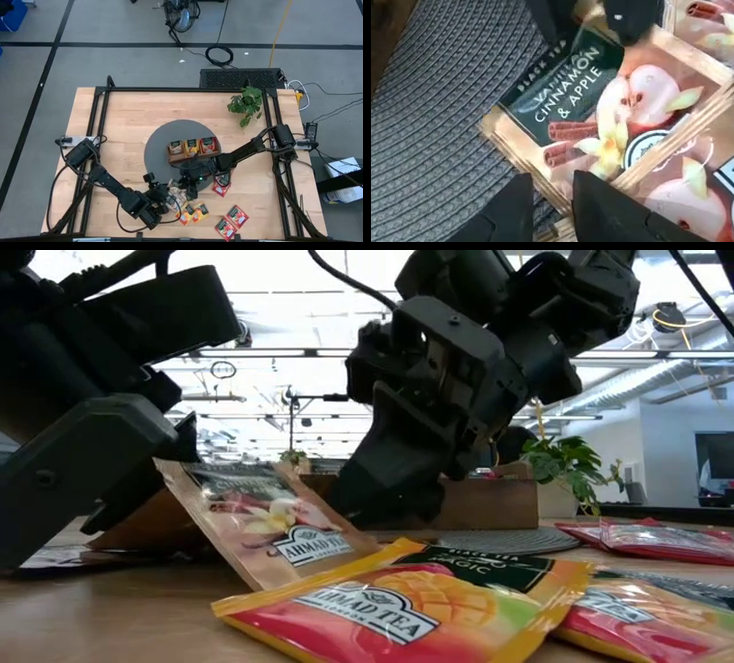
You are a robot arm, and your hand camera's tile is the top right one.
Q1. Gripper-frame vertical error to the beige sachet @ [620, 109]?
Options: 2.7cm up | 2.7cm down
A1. 2.7cm up

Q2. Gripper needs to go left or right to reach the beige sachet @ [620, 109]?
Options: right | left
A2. right

